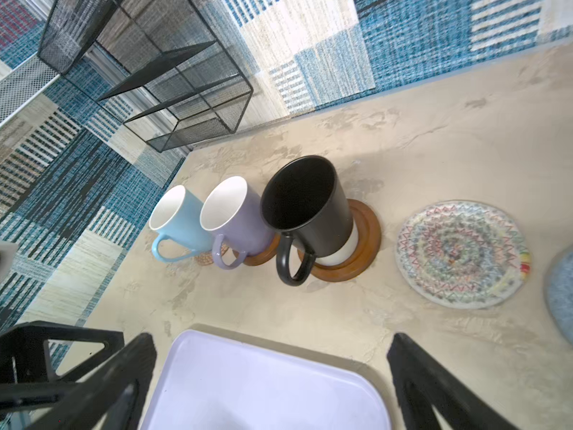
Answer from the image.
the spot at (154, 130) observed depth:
760mm
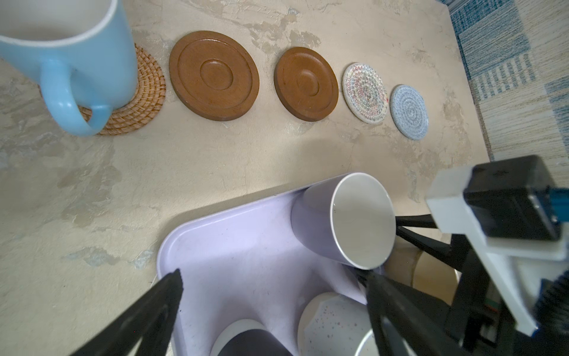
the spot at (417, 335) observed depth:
62mm
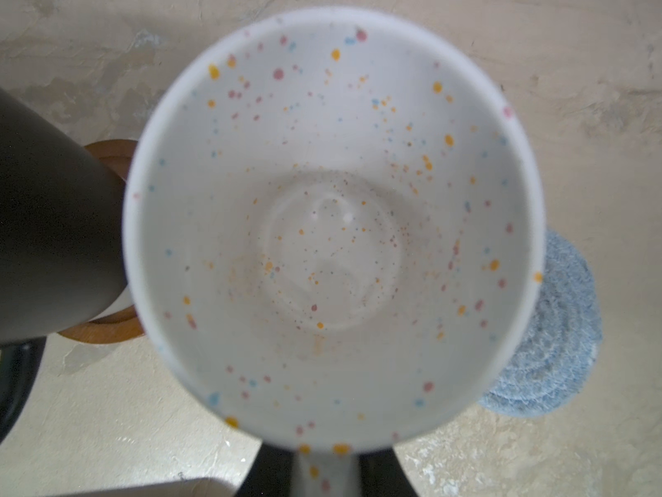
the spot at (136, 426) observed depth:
156mm
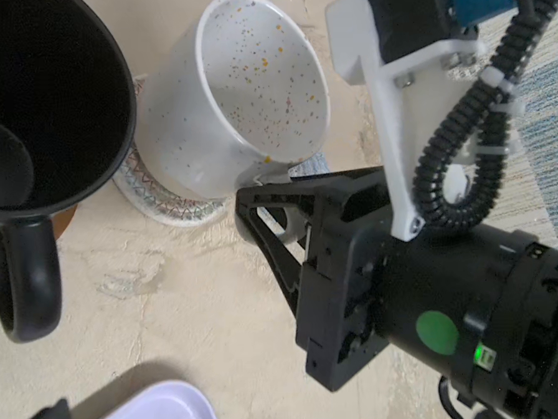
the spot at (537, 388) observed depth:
130mm
